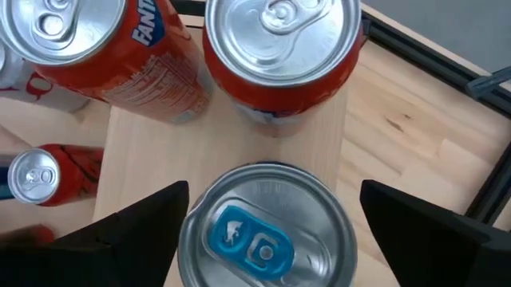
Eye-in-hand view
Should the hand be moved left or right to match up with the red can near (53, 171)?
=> left
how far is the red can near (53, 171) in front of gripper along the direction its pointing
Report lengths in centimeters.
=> 12.7 centimeters
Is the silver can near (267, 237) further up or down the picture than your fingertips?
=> down
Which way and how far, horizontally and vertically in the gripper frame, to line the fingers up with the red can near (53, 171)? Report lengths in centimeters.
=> left 20.3 centimeters, down 5.5 centimeters
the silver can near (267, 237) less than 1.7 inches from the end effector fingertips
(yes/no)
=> yes
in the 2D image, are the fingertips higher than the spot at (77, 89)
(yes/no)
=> no
